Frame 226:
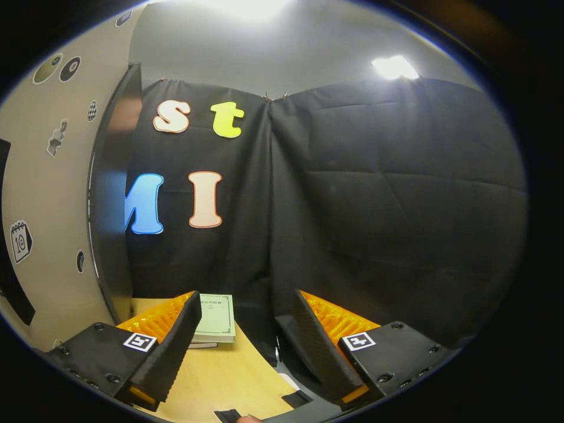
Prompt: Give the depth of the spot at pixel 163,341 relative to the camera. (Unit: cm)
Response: About 5.6 centimeters.

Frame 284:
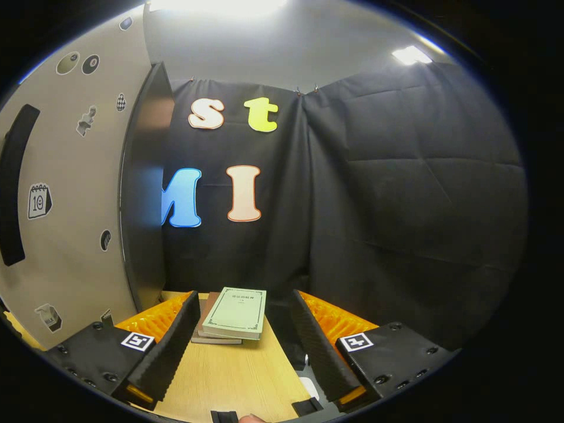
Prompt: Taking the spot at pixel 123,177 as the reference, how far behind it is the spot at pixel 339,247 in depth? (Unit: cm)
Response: The spot at pixel 339,247 is 48.9 centimeters farther back.

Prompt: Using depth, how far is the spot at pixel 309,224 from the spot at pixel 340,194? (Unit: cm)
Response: Somewhere around 20.5 centimeters.

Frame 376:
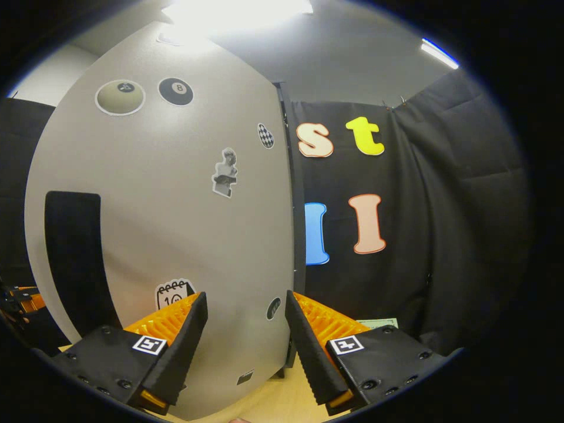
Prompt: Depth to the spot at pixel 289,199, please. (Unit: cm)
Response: Its depth is about 31.2 centimeters.

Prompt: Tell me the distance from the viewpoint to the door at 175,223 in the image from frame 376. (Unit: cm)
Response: Around 13.1 centimeters.

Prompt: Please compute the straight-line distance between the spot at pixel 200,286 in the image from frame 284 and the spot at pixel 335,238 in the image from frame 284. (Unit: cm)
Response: I get 66.2 centimeters.

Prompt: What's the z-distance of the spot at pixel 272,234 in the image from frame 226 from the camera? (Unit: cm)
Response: Close to 85.0 centimeters.

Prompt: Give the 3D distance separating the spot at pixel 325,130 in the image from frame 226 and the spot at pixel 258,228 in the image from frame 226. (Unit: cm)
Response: Straight line: 59.3 centimeters.

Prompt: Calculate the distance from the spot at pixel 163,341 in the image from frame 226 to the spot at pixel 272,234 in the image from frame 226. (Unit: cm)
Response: approx 79.6 centimeters

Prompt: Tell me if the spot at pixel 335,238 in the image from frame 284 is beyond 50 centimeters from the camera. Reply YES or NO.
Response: YES

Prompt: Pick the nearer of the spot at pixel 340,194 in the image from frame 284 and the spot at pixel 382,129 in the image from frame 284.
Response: The nearer one is the spot at pixel 382,129 in the image from frame 284.

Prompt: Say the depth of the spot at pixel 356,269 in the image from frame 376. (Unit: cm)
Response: Roughly 72.7 centimeters from the viewpoint.

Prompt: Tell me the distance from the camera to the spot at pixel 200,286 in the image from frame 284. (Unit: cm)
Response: Maybe 74.7 centimeters.

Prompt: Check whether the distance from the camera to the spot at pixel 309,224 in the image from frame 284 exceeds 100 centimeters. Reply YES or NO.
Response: NO

